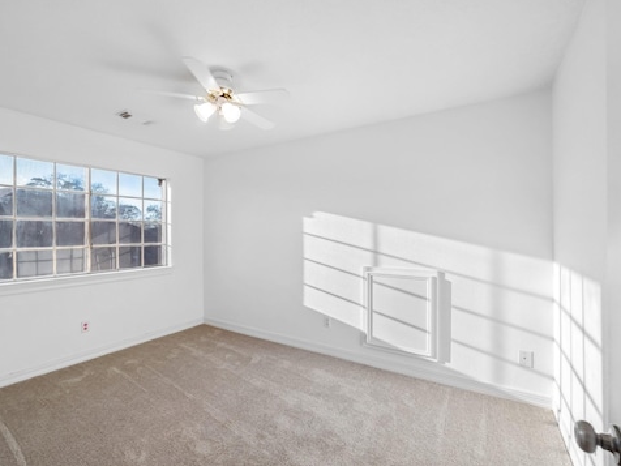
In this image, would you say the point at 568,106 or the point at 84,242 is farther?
the point at 84,242

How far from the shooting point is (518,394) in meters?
2.61

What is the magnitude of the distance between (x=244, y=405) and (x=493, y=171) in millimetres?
2776

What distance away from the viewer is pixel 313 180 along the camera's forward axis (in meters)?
3.69

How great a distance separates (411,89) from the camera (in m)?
2.50

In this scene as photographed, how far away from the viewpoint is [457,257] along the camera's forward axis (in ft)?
9.38

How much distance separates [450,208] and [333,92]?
1446 millimetres

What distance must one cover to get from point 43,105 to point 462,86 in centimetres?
350

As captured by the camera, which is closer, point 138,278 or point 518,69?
point 518,69

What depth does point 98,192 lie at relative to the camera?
3636 millimetres

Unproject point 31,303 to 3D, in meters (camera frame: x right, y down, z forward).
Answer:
(-2.64, 0.66, 3.06)

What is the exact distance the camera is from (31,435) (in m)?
2.17

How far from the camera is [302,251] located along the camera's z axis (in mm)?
3786

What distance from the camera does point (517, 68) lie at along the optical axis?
7.19 feet

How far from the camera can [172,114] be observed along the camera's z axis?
2981 millimetres

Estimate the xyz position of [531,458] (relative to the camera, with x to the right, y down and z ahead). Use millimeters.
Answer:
(1324, 1349, 1949)

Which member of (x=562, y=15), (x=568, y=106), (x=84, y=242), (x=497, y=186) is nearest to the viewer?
(x=562, y=15)

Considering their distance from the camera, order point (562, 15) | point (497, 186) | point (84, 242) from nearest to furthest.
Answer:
point (562, 15), point (497, 186), point (84, 242)

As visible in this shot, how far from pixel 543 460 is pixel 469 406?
1.99 feet

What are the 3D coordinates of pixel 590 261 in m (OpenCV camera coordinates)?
(1.43, 0.14, 1.65)

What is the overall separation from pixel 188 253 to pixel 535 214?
13.3 feet

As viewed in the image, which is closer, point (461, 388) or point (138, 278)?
point (461, 388)

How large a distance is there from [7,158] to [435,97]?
386cm
